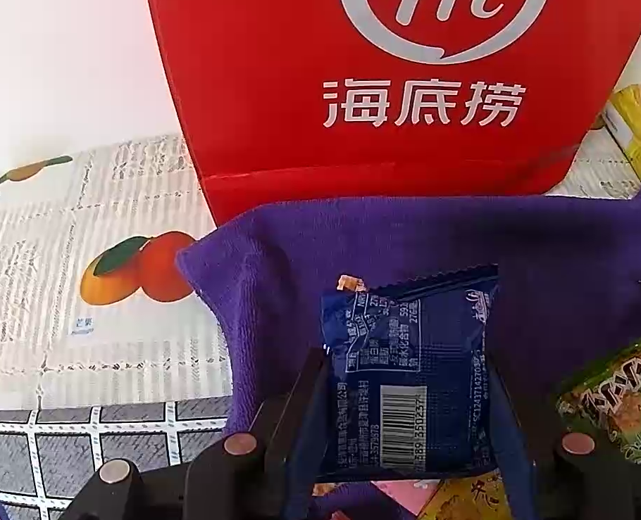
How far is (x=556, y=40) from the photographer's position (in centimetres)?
15.0

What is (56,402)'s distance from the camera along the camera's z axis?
0.635ft

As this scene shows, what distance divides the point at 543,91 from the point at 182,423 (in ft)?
0.771

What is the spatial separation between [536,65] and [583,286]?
0.428 feet

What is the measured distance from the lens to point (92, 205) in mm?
273

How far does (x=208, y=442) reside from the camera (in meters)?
0.185

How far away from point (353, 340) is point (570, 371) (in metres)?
0.149

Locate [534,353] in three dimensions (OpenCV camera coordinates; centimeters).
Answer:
(10.8, 4.9, 19.9)

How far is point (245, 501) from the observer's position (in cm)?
6.9

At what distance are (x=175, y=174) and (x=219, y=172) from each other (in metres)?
0.092

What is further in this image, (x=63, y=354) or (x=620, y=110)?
(x=620, y=110)

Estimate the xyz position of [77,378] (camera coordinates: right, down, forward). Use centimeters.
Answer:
(-13.5, 6.3, 20.3)

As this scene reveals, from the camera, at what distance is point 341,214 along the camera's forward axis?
0.711 ft

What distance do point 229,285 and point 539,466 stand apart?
6.26 inches

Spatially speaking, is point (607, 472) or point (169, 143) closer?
point (607, 472)

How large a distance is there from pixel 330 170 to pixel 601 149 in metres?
0.247

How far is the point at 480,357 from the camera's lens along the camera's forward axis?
0.102 m

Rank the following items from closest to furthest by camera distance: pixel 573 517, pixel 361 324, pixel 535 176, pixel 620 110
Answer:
pixel 573 517 < pixel 361 324 < pixel 535 176 < pixel 620 110

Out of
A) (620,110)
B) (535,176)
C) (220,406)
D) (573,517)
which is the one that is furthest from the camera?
(620,110)

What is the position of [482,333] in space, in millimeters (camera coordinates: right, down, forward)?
(41, 19, 104)

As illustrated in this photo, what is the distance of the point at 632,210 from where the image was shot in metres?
0.218

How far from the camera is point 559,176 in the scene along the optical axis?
242 mm

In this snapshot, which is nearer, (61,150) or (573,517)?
(573,517)
